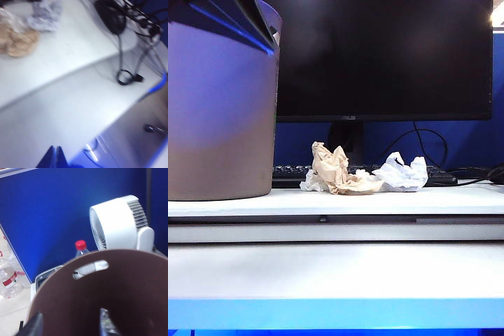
Work out how far left or right the tan ball seen at (1, 33) is from the claw. Report lengths in mm. Number only. Count right as positive.
-98
Project the fingertip-to-tan ball seen at (1, 33) vector onto the approach axis: how long is it, in mm? Number only.
184
Give the vertical distance between the gripper's pointing direction and the tan ball seen at (1, 33) in the hand-mounted camera view. Report lengths in mm. Number only. Use signs: + is down.
-30
